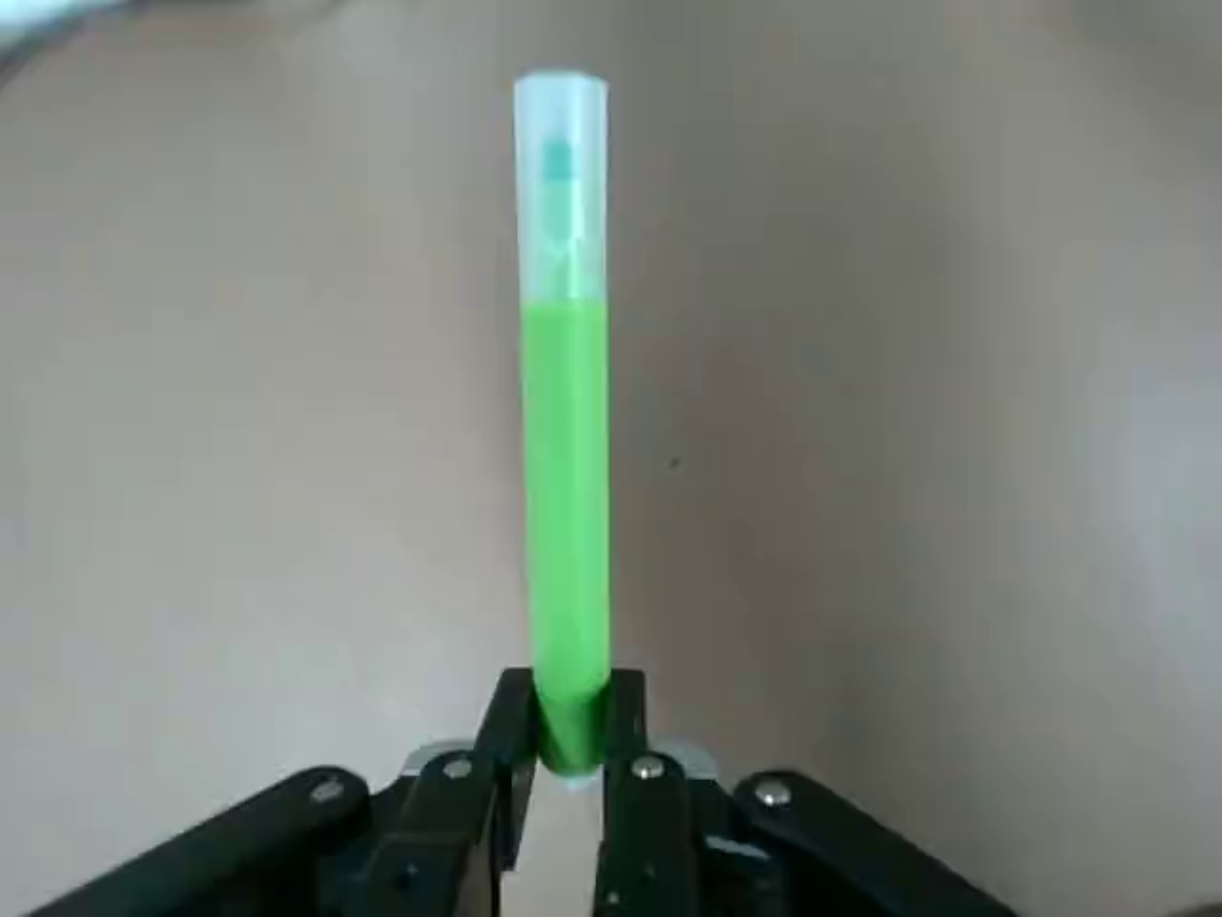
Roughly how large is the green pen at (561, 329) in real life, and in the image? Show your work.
Actual span ~ 12.6 cm
Opposite edges: (560, 73), (565, 774)
Apparent span = sqrt((565 - 560)**2 + (774 - 73)**2) = 701 px
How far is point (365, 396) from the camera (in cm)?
38.0
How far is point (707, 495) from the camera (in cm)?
38.7
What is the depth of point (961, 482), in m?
0.392
